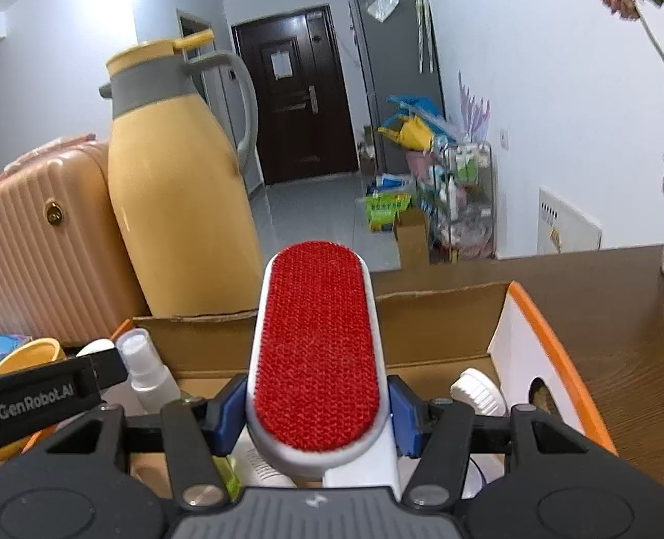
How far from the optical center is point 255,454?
0.700 ft

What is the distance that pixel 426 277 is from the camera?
450 mm

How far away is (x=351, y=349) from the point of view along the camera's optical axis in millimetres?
137

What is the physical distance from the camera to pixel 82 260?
1.126ft

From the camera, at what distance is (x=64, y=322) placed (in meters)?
0.379

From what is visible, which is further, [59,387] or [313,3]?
[313,3]

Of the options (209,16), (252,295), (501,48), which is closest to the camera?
(252,295)

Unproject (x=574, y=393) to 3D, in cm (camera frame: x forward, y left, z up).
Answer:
(16.3, -12.7, -6.2)

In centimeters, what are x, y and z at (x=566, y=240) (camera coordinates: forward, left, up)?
(106.5, -75.0, 10.3)

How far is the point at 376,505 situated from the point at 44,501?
0.055 meters

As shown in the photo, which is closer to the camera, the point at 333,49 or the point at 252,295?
the point at 252,295

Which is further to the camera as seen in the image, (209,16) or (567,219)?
(209,16)

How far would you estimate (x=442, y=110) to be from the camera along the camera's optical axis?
256.9cm

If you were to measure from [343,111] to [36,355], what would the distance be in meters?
4.392

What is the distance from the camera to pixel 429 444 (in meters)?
0.076

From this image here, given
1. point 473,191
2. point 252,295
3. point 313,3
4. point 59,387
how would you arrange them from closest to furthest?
1. point 59,387
2. point 252,295
3. point 473,191
4. point 313,3

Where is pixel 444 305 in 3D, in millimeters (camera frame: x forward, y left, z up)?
(284, -85, -27)

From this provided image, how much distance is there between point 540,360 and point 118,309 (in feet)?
1.310

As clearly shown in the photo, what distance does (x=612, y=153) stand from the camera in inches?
29.91

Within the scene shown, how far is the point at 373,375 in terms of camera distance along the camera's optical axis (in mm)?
128

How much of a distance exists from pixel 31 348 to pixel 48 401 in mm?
288

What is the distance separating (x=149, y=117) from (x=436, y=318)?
12.04 inches

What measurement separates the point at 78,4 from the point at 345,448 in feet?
10.766
